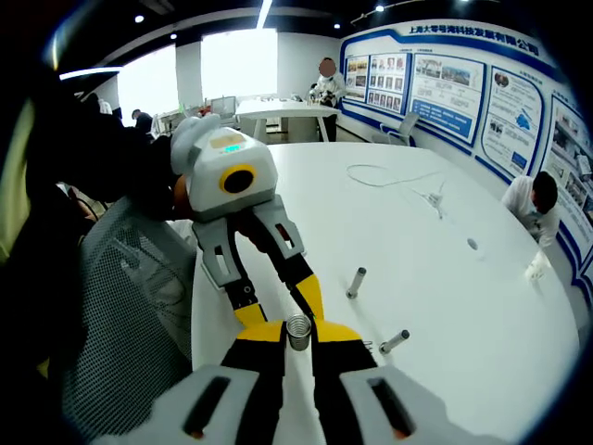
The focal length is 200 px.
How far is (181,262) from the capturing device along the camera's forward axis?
0.281 meters

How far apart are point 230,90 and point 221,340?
477.7 centimetres

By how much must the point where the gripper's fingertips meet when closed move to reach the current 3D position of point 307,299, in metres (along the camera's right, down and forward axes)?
(0.002, -0.004, 0.027)

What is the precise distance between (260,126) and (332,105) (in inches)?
42.15

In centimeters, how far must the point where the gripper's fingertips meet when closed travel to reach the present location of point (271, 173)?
11.2

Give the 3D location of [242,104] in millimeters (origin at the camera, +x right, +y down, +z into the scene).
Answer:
(-958, -2073, 2662)

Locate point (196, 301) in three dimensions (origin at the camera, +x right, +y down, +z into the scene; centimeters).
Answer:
(-15.1, 10.7, 24.3)

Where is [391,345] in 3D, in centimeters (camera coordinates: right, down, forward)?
(10.6, 13.4, 17.8)

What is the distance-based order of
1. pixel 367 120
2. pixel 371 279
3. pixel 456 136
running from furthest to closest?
pixel 367 120, pixel 456 136, pixel 371 279

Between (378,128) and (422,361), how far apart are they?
3.691 metres

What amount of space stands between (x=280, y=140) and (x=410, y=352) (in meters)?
3.642

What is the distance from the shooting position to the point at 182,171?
0.131 metres

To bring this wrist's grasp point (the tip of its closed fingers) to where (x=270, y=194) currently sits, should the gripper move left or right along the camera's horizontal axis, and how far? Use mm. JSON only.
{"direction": "left", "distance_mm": 31}

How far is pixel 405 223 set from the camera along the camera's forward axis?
0.391m

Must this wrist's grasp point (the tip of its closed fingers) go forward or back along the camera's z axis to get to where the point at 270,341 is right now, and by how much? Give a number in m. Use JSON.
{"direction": "back", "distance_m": 0.048}

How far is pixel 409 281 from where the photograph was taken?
10.96 inches

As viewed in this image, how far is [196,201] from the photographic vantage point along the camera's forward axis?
0.132 metres

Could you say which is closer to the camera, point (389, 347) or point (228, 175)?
point (228, 175)

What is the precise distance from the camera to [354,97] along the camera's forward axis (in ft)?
11.188

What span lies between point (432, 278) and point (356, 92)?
436.0cm

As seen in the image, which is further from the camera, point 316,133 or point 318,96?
point 316,133

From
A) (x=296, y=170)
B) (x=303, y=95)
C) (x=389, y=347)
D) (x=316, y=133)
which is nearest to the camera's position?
(x=389, y=347)

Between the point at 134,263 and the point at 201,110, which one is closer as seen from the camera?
the point at 134,263

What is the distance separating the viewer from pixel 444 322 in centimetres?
21.5

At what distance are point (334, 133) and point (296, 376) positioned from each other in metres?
2.952

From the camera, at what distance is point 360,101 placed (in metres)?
3.250

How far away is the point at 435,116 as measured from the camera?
1739 mm
